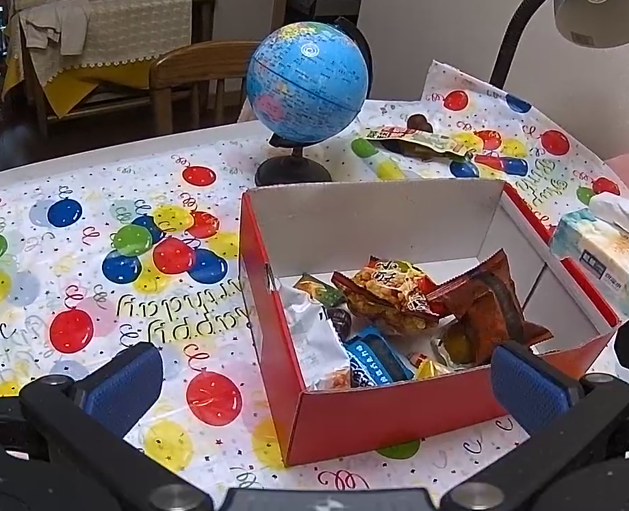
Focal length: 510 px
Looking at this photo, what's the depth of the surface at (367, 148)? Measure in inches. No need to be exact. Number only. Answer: 27
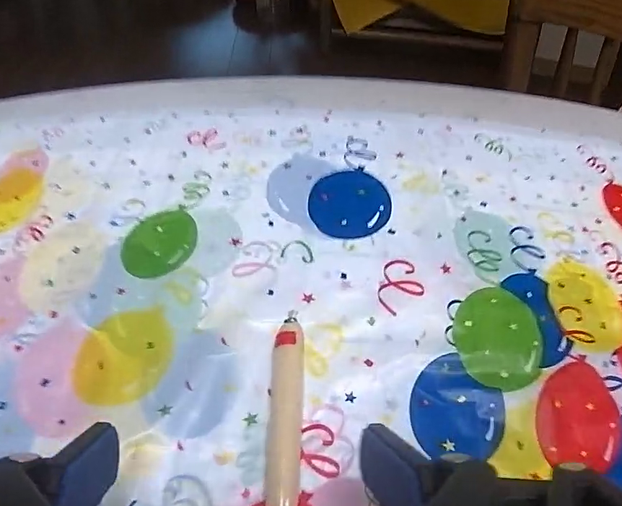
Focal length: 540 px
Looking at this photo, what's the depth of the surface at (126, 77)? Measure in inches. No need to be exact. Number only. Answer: 70
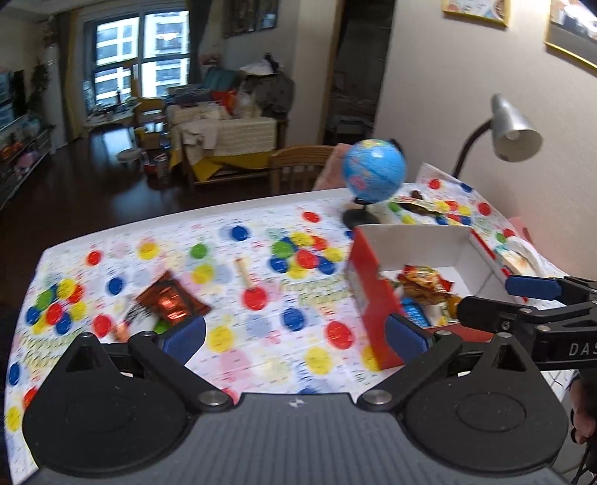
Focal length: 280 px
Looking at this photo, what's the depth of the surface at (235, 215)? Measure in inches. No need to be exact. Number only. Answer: 25
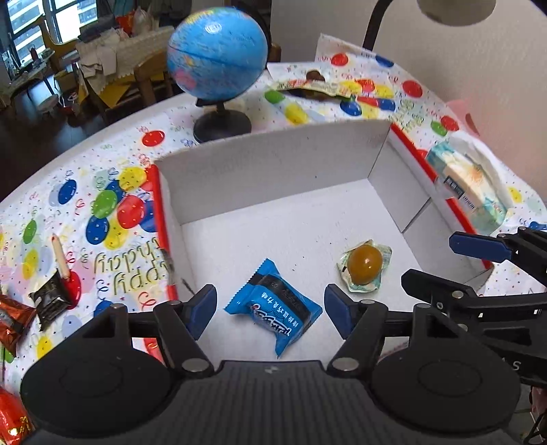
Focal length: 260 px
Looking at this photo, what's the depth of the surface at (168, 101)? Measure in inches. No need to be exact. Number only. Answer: 18
